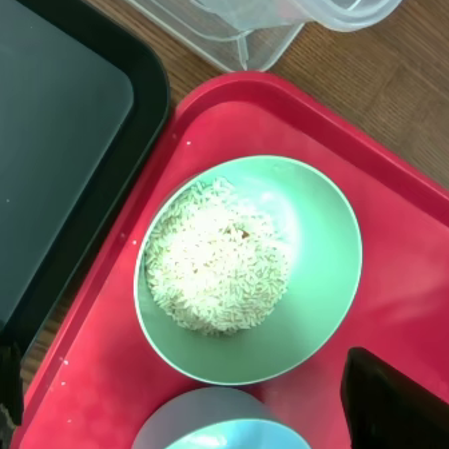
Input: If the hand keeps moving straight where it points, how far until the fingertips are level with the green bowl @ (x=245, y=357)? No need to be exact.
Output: 11 centimeters.
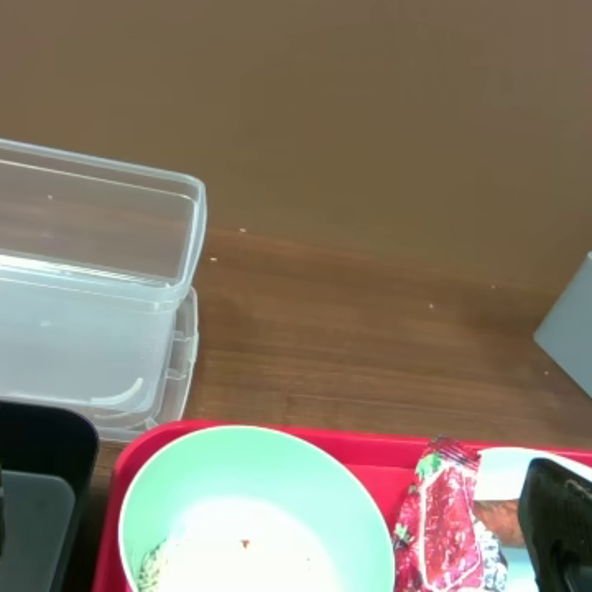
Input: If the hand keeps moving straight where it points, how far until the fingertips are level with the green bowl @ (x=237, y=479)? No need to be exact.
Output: 14 centimeters.
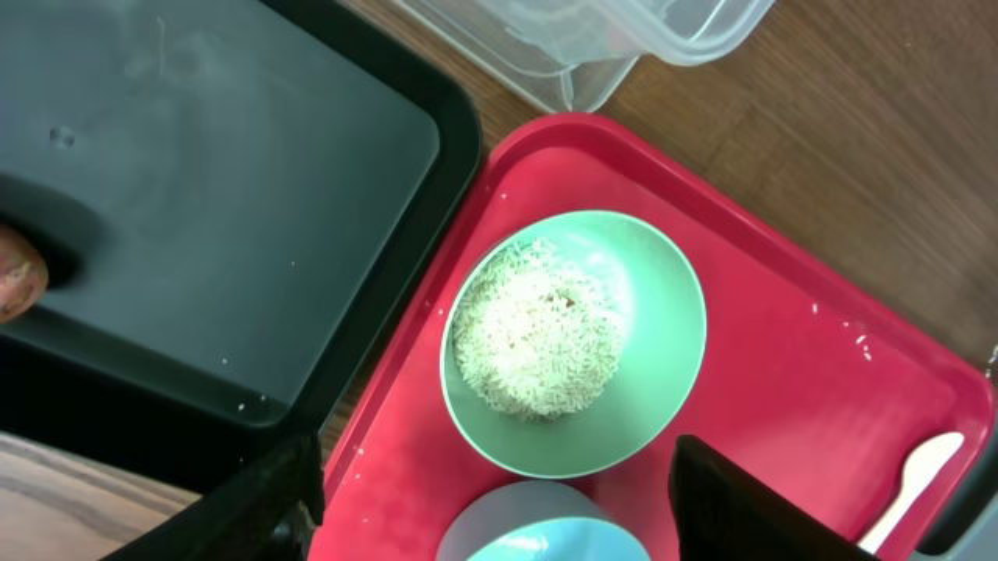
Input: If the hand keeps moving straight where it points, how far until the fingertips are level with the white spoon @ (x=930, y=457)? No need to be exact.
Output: 19 centimeters.
